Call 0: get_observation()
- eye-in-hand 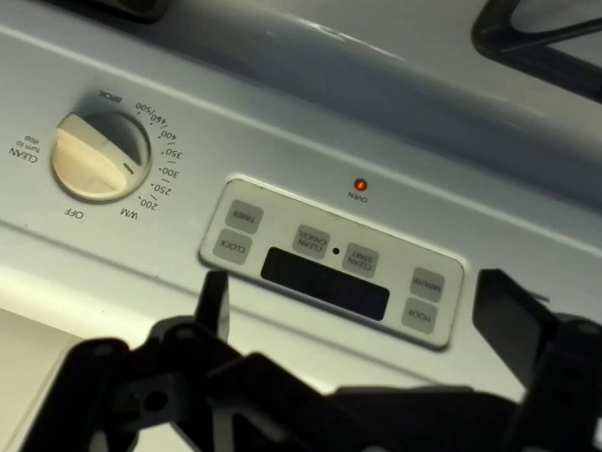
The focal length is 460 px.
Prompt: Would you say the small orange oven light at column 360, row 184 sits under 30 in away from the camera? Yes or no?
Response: yes

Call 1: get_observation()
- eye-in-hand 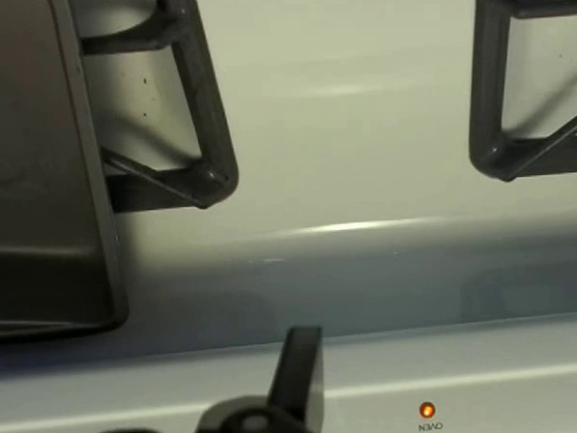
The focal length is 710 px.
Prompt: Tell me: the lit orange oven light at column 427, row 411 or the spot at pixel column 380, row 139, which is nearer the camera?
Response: the lit orange oven light at column 427, row 411

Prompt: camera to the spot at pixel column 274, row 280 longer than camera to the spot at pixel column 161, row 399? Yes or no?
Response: yes

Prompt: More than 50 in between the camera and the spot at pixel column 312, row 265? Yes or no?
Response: no

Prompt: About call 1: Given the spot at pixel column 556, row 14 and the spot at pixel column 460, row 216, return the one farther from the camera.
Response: the spot at pixel column 460, row 216

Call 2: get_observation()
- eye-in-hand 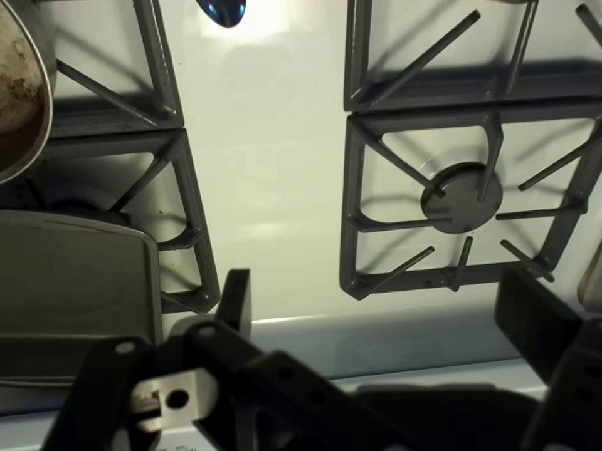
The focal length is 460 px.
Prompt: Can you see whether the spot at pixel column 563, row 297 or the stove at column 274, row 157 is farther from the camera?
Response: the spot at pixel column 563, row 297

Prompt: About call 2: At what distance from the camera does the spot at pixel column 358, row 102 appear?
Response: approximately 15.7 in

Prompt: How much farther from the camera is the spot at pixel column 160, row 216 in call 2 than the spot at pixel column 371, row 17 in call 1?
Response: 3.7 in

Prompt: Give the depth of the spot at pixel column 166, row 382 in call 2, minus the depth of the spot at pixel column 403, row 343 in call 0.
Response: -5.6 in

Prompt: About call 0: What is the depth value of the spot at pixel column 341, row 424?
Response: approximately 3.0 in

